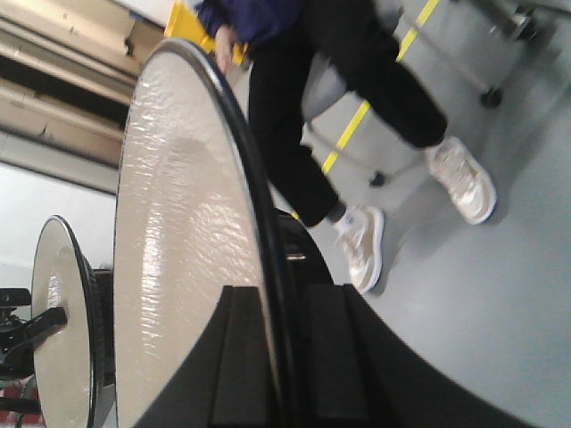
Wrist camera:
Can you tell how far pixel (x=517, y=293) is from the camera? 106 centimeters
Could you estimate how far pixel (x=412, y=212) is from the camera? 139 centimeters
Measure how far pixel (x=430, y=227) and pixel (x=310, y=165) are from each other. 40 centimeters
